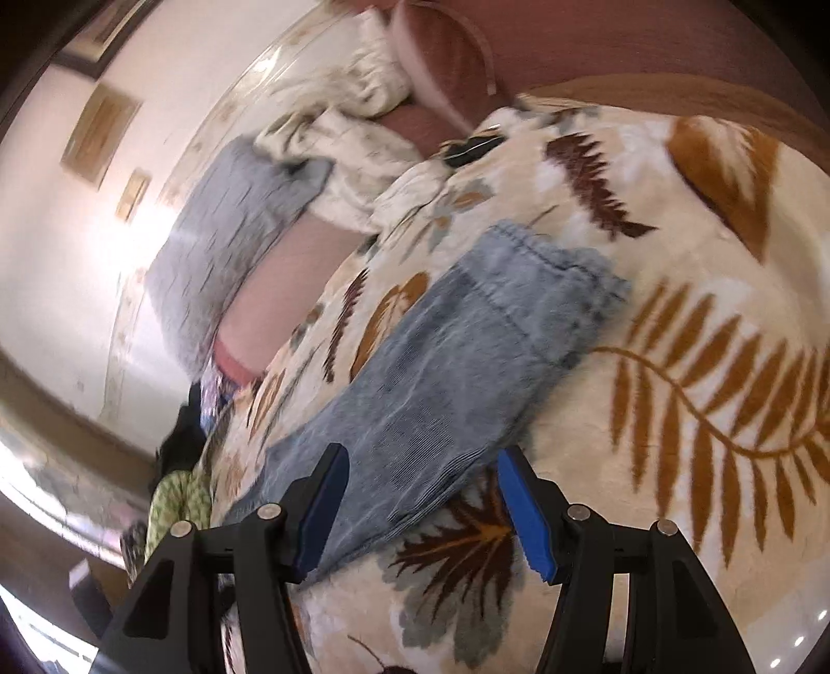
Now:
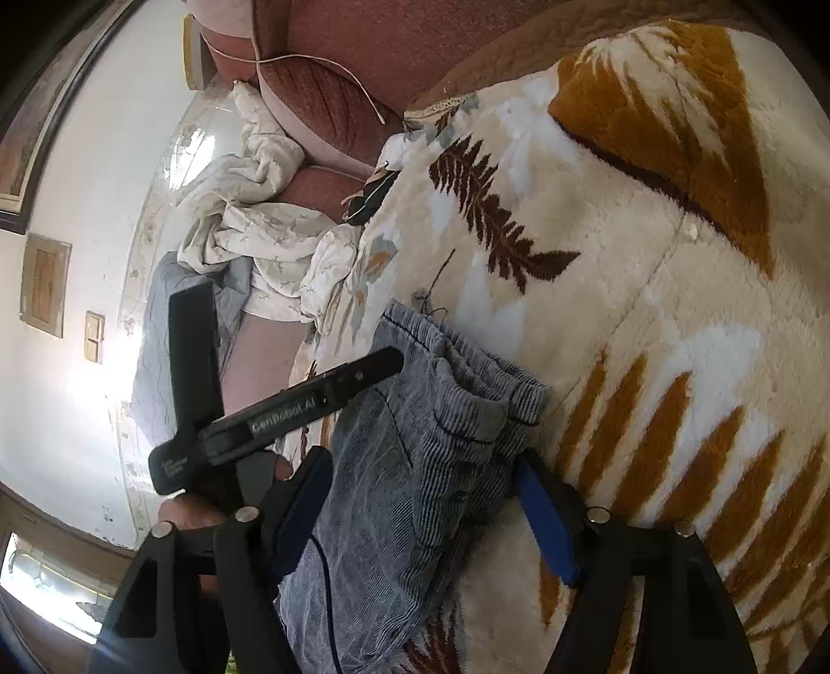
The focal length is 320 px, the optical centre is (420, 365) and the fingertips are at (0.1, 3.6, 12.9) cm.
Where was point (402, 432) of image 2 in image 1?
[501, 305]
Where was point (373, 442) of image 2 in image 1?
[456, 317]
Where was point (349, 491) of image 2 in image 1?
[414, 358]
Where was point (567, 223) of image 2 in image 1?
[653, 210]
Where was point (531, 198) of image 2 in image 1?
[633, 189]
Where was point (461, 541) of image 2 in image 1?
[552, 378]
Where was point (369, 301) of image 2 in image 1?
[454, 225]
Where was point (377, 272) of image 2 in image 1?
[467, 207]
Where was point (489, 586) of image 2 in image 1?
[561, 423]
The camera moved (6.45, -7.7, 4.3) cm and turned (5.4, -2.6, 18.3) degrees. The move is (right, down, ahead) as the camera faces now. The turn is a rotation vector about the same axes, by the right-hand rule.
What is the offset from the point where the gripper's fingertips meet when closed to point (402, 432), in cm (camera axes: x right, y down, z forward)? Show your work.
In image 1: (501, 305)
Lens distortion: small
Without the rotation = (501, 305) rotated by (-5.4, 2.6, -18.3) degrees = (497, 310)
Disparity in y = 310 - 432 = -122 px
Pixels from centre = 310 - 365 = -55 px
Depth = (focal length · move down - pixels from centre · move ahead) / disparity = (320 · (-7.7) - (-55) · 4.3) / (-122) = (-2464 - (-236.5)) / (-122) = -2227.5 / (-122) = 18.3 cm
Right of the camera = (x - centre x) · depth / focal length = (402 - 420) · 18.3 / 320 = -1.0 cm
Down from the camera = (y - centre y) · depth / focal length = (432 - 365) · 18.3 / 320 = 3.8 cm
Offset = (right, down, depth) - fingertips = (-1.0, 3.8, 18.3) - (0.1, 3.6, 12.9) = (-1.1, 0.2, 5.4) cm
Would closing now pinch that exact spot? no
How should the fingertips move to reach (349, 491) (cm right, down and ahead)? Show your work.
In image 1: (414, 358)
Lens distortion: too large to triangulate
Depth ≈ 21.8 cm
Right of the camera ≈ -5.2 cm
Down from the camera ≈ 9.2 cm
Offset = (right, down, depth) - fingertips = (-5.2, 9.2, 21.8) - (0.1, 3.6, 12.9) = (-5.3, 5.6, 8.9) cm
Would closing now pinch that exact spot? no
